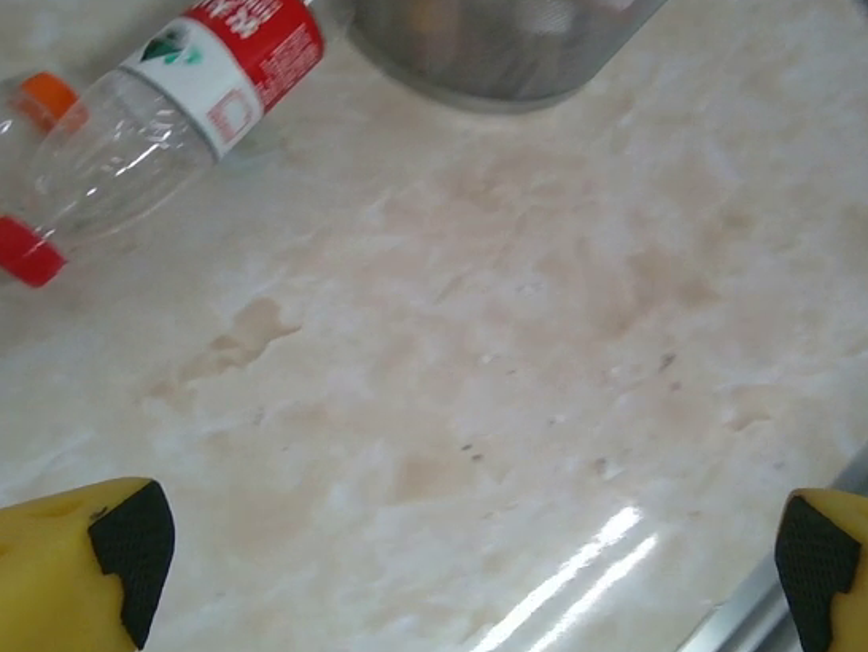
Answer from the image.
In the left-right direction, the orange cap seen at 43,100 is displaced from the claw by 0.210 m to the left.
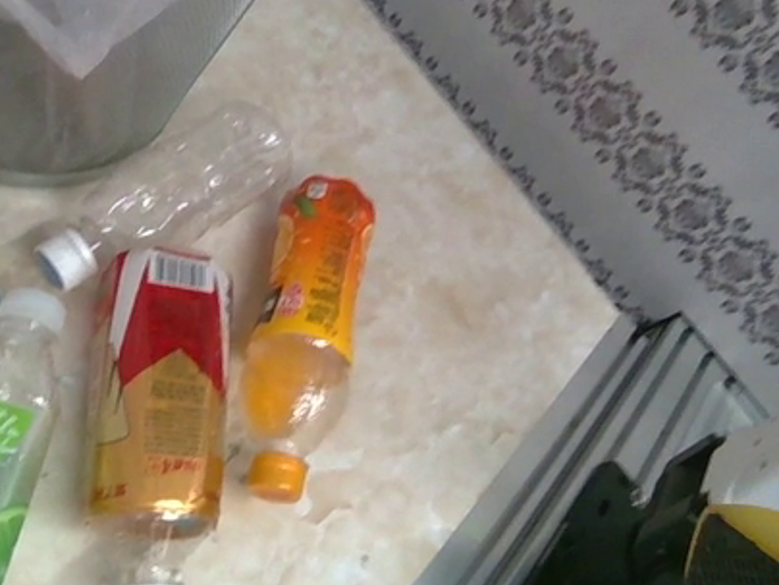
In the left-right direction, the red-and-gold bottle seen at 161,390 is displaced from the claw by 0.072 m to the left.
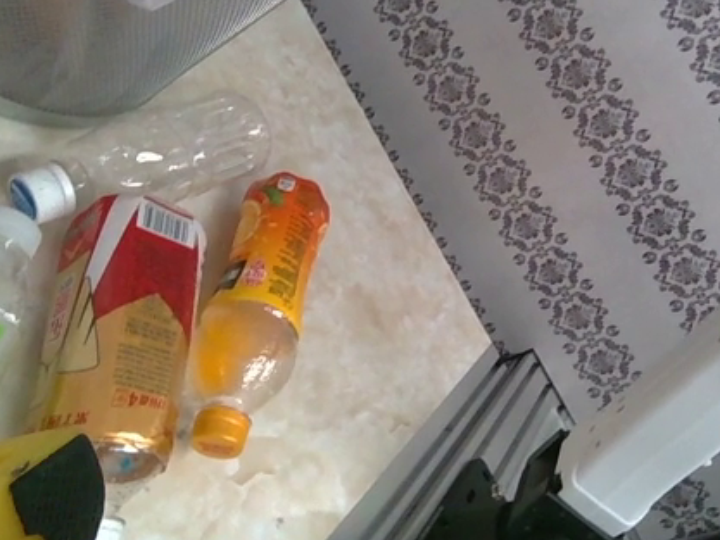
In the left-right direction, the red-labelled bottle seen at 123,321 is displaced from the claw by 0.152 m to the left.
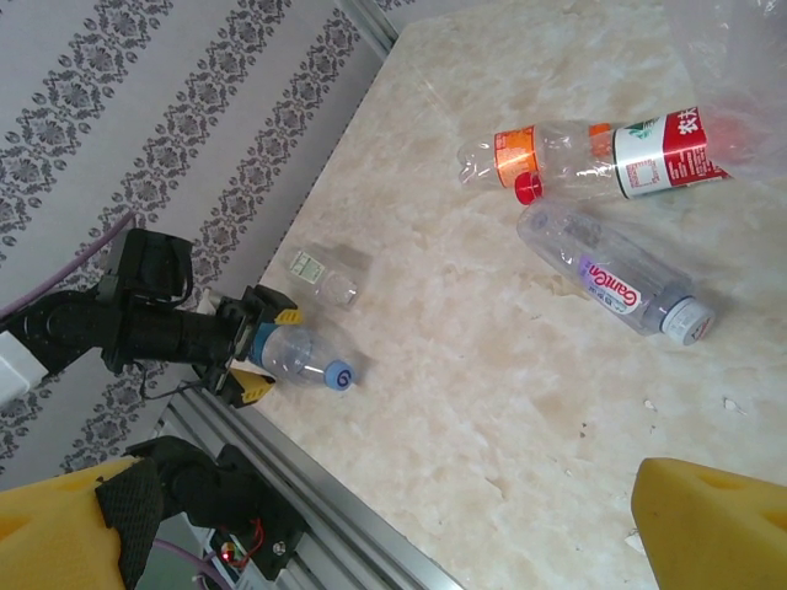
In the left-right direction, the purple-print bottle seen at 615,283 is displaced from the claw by 0.170 m to the right.
